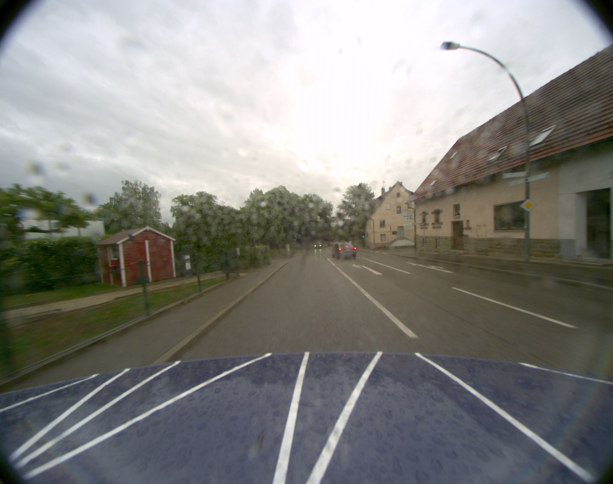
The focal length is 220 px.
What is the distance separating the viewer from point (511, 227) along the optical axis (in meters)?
11.7

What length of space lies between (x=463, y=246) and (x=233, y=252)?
15.9m

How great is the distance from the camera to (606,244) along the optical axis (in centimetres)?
883

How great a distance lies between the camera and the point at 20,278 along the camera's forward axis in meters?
7.71

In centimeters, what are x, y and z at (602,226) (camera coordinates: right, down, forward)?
(1235, -75, 902)

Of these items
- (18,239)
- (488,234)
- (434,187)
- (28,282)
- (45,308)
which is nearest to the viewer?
(18,239)

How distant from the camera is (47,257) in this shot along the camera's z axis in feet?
27.1

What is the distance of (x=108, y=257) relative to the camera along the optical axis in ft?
27.4

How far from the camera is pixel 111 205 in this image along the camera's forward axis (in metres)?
39.9

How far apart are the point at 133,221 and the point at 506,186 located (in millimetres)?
53801

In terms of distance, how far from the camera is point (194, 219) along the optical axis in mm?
9950

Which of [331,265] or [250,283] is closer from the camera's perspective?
[250,283]

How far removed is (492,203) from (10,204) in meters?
18.7

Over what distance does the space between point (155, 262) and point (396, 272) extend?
35.5 feet

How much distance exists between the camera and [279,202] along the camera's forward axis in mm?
54957

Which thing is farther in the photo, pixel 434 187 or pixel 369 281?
pixel 434 187

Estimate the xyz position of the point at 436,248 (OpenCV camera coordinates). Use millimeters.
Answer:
(11274, 331, 18765)

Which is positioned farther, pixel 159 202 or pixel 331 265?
pixel 159 202

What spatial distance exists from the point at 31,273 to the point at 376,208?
37.9 meters

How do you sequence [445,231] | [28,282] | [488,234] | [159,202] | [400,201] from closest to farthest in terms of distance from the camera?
[28,282] → [488,234] → [445,231] → [400,201] → [159,202]

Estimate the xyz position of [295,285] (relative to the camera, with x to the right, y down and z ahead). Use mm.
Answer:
(-470, 1593, 8408)

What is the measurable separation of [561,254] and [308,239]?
65337 millimetres

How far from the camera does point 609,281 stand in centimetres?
656
